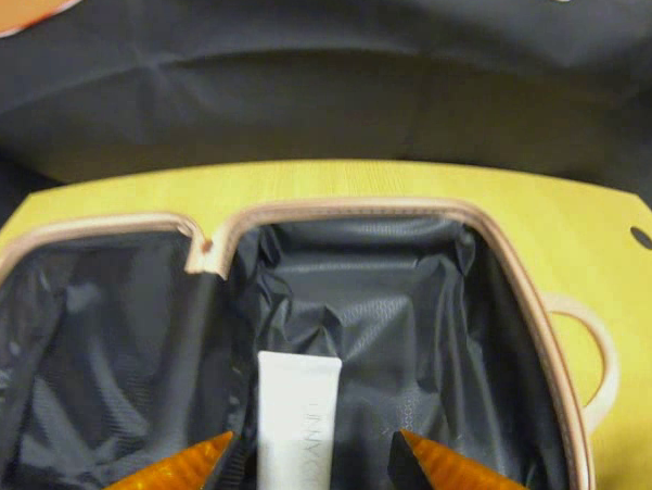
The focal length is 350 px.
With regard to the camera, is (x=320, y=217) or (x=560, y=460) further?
(x=320, y=217)

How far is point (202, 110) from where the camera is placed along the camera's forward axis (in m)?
0.352

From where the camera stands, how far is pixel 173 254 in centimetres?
24.5

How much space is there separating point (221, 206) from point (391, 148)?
22.1cm

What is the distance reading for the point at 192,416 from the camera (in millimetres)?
146

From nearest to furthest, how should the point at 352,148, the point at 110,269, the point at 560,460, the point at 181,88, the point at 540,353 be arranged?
the point at 560,460 → the point at 540,353 → the point at 110,269 → the point at 181,88 → the point at 352,148

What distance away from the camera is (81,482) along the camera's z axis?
113 millimetres

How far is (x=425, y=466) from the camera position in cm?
9.6

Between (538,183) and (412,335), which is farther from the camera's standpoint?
(538,183)

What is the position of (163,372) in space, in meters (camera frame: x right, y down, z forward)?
(-0.093, 0.078, 0.165)

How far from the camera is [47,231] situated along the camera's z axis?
240 millimetres

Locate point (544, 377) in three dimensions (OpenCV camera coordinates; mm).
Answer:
(133, 84, 162)

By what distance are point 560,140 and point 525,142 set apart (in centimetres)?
6.3

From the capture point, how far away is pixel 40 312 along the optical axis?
202 mm

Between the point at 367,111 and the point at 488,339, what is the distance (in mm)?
302

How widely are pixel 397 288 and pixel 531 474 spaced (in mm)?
194

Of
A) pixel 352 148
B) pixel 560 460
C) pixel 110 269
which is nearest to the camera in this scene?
pixel 560 460

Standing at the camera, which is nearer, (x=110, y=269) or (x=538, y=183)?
(x=110, y=269)

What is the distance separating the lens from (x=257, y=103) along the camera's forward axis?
0.355 meters

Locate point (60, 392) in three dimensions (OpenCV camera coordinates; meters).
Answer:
(-0.177, 0.101, 0.156)

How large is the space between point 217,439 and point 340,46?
1.267 ft

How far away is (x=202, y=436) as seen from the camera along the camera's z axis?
0.143 m

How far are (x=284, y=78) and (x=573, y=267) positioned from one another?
399 millimetres
